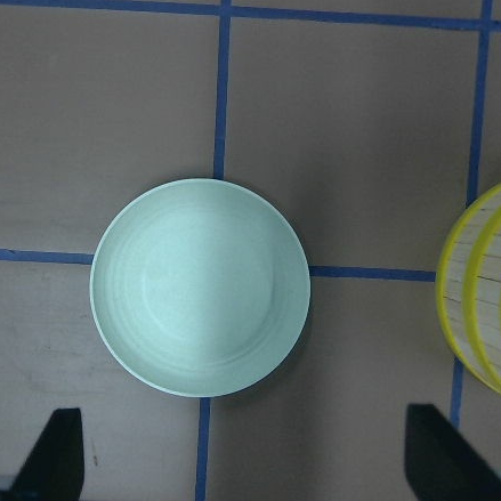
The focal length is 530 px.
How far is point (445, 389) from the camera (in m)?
0.509
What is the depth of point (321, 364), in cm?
50.9
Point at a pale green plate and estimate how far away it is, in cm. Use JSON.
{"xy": [200, 281], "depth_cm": 50.3}
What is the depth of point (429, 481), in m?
0.132
